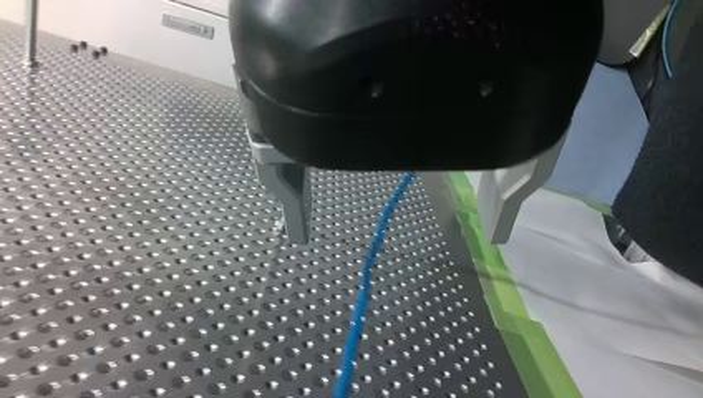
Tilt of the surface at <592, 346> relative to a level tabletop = 3 deg
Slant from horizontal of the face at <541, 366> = 1 deg
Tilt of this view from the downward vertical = 66 deg
